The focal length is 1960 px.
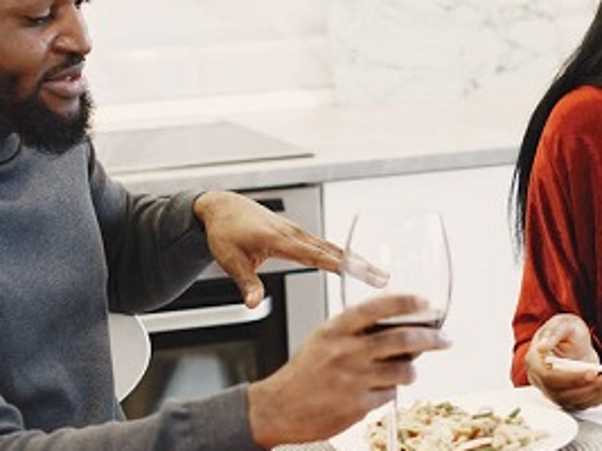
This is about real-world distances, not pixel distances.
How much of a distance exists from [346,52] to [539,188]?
133 centimetres

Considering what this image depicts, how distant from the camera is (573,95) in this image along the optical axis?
262cm

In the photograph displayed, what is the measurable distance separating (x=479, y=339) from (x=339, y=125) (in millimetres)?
535

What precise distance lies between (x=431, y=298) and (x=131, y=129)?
2.13 meters

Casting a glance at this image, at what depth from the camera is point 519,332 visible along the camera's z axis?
2.47 metres

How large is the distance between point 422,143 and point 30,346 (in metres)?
1.38

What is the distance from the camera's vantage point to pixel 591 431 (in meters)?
1.98

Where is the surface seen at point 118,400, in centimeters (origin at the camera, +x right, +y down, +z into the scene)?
(-22, 21, 239)

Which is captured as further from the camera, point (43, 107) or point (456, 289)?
point (456, 289)

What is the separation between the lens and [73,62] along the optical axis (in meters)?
2.19

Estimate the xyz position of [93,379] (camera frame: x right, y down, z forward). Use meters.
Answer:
(-0.24, 0.18, 2.29)

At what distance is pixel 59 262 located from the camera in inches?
88.6

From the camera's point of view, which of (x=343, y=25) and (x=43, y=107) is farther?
(x=343, y=25)

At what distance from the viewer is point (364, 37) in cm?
388

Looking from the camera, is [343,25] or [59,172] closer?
[59,172]

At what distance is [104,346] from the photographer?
2.33 m

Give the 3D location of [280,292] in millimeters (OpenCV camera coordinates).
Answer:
(-33, 111, 3302)

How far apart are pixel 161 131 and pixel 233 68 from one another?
0.28m

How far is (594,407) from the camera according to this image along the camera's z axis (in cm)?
207

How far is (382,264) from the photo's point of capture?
5.42ft

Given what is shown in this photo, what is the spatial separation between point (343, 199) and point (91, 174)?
2.60ft
